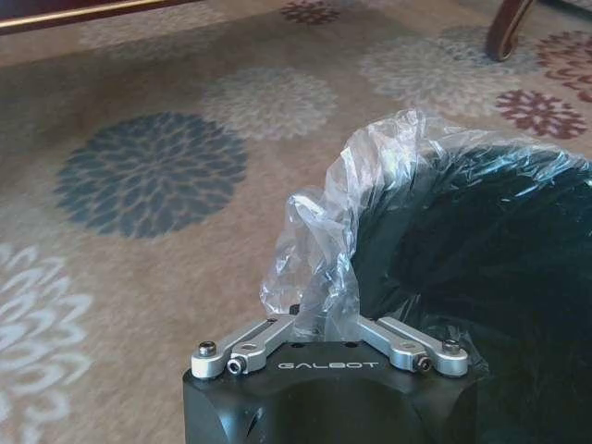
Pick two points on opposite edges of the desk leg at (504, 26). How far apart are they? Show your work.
Real size ~ 7.5 cm
Endpoints: (493, 21), (517, 32)
Apparent size = sqrt((517 - 493)**2 + (32 - 21)**2) = 26 px
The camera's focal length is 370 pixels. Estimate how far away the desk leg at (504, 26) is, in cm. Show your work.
Distance = focal length * real size / apparent size = 370 * 7.5 / 26 = 106.7 cm
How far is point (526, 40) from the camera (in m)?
1.181
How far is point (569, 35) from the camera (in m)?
1.214
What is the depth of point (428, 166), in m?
0.192
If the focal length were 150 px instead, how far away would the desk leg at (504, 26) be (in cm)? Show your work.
Distance = focal length * real size / apparent size = 150 * 7.5 / 26 = 43.3 cm
